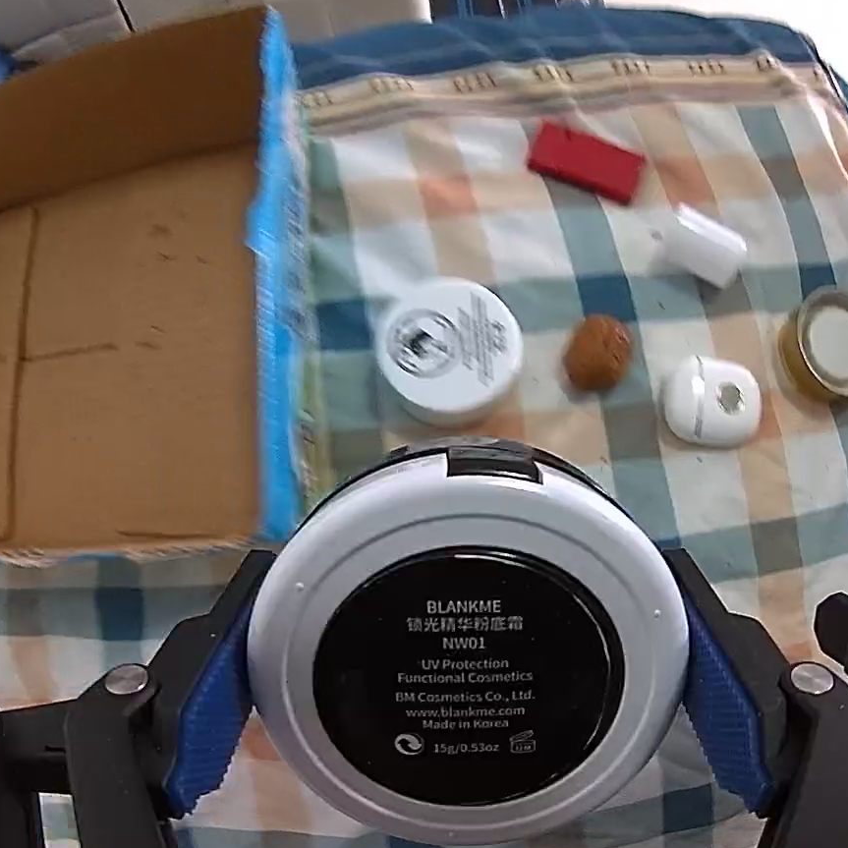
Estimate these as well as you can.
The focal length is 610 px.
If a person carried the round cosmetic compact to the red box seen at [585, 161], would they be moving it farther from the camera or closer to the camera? farther
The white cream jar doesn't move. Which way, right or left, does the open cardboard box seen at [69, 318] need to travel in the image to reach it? right
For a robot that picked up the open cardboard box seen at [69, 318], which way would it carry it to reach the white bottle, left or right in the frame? right
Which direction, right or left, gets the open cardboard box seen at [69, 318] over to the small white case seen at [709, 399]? right
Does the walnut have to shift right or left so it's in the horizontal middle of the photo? left
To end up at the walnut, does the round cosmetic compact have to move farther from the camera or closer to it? farther
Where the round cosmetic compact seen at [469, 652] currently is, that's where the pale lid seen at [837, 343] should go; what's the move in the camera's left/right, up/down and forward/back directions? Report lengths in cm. left by 21.6 cm, then down by 7.0 cm, then back by 21.7 cm
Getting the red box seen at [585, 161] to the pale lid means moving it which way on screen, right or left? right
